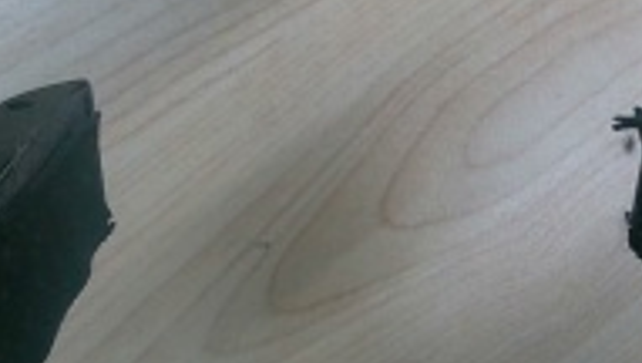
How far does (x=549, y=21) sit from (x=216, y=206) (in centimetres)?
8.2

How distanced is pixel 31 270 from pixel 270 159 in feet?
0.24

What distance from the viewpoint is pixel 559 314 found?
158 mm

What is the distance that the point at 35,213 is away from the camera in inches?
3.32

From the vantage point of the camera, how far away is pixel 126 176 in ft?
0.49

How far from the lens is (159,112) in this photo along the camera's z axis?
0.15 m

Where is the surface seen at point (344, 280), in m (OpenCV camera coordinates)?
(0.005, 0.021, 0.154)

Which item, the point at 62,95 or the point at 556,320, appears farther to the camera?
the point at 556,320

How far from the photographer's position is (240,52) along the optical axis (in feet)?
0.50

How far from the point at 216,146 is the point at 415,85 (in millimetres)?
44

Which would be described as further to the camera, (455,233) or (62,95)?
(455,233)

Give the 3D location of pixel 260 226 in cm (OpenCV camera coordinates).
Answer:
(-1.3, 0.9, 15.3)

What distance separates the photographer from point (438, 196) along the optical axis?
0.16 metres

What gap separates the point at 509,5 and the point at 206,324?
3.69 inches

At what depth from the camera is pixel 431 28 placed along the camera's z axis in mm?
156

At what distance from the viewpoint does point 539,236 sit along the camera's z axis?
15.8 cm

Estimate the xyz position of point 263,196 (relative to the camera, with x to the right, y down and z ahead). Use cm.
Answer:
(-1.2, 0.3, 15.3)

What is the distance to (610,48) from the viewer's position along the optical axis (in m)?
0.16

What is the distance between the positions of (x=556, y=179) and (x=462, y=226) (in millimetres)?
23

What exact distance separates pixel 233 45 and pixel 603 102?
8.1 cm

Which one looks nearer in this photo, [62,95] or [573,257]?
[62,95]
